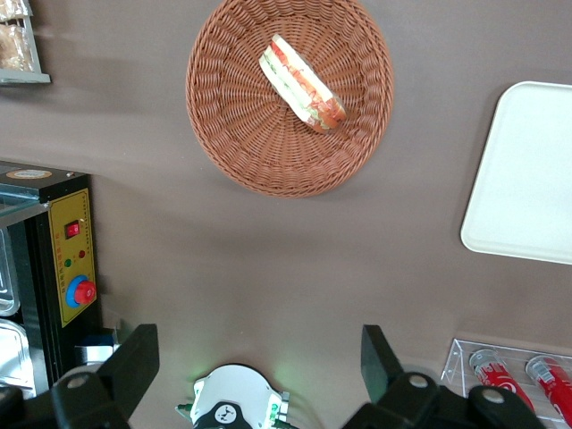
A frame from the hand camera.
real distance the basket at column 232, row 134 to the sandwich at column 302, row 85 = 17.1 centimetres
farther item, the sandwich at column 302, row 85 vs the tray at column 527, row 179 = the tray
point column 210, row 349 range from camera = 71.1 centimetres
the basket at column 232, row 134 depth estimate = 55.5 centimetres
